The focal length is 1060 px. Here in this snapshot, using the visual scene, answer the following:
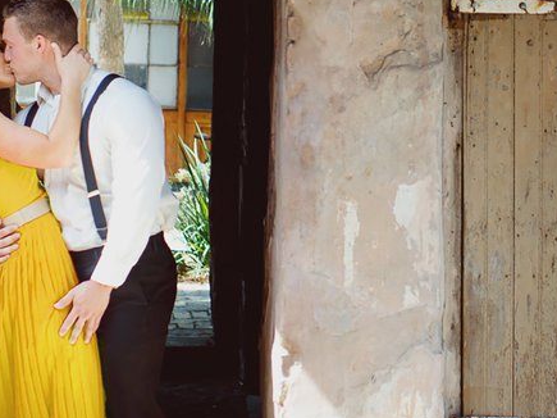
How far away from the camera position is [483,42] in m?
3.54

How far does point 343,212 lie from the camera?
352 cm

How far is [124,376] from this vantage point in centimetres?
378

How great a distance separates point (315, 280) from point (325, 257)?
3.2 inches

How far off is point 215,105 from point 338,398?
11.9 ft

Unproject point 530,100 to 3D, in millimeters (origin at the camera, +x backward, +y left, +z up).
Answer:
(-3570, -865, 368)

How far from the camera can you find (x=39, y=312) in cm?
374

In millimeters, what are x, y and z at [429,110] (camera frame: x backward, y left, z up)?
(-3472, -500, 322)

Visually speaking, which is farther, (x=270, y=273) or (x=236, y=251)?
(x=236, y=251)

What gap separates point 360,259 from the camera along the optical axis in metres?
3.53

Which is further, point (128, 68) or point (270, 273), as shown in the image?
point (128, 68)

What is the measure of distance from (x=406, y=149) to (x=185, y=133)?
36.0 ft

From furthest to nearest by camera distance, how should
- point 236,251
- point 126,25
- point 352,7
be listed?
point 126,25
point 236,251
point 352,7

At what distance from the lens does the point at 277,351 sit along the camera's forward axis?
3600mm

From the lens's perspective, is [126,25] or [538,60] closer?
[538,60]

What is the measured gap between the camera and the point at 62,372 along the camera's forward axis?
3735 mm

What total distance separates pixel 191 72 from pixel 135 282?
36.1ft

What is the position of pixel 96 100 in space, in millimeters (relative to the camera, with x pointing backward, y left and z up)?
(-3692, 621, 374)

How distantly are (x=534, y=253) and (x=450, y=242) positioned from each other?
0.31 meters

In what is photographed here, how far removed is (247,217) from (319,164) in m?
2.83

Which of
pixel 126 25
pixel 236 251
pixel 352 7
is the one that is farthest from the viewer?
pixel 126 25

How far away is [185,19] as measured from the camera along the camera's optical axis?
47.5 feet

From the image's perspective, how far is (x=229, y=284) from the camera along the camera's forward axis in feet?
21.9
